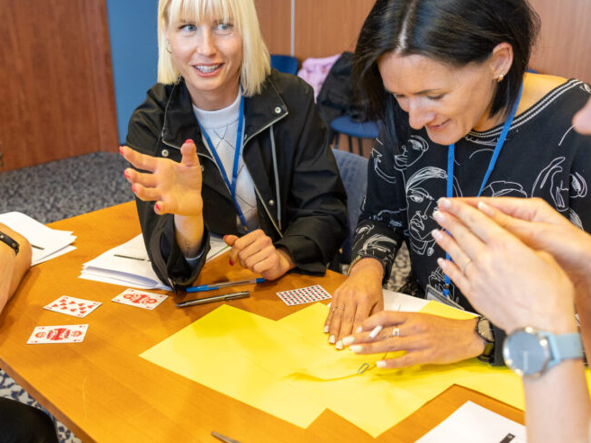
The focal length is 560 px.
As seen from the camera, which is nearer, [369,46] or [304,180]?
[369,46]

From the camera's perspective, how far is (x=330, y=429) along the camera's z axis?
3.02 ft

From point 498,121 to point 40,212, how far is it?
353cm

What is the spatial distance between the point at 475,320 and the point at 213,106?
1.05 m

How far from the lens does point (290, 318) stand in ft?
4.14

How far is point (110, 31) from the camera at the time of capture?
17.5 ft

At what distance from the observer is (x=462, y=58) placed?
49.3 inches

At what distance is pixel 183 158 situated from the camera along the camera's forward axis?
128 cm

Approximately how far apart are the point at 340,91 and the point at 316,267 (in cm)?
295

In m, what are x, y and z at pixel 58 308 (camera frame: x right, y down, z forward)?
(-0.57, 0.21, 1.28)

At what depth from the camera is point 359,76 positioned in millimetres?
1426

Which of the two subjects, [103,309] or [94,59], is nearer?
[103,309]

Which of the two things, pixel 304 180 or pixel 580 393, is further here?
pixel 304 180

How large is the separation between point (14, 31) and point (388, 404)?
4999 millimetres

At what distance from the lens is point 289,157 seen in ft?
5.99

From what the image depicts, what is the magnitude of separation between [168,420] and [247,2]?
1266 mm

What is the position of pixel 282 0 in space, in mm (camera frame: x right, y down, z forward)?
(-127, -1944, 5027)

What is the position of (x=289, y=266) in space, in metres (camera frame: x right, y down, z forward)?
(-0.02, 0.12, 1.49)

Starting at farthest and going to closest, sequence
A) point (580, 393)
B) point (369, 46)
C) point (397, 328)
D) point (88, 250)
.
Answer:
point (88, 250) > point (369, 46) > point (397, 328) > point (580, 393)

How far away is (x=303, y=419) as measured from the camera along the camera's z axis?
94 cm

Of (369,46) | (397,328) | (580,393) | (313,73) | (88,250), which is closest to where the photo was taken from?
(580,393)

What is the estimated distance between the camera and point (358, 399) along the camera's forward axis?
3.26 ft

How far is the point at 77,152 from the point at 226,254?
4.48 meters
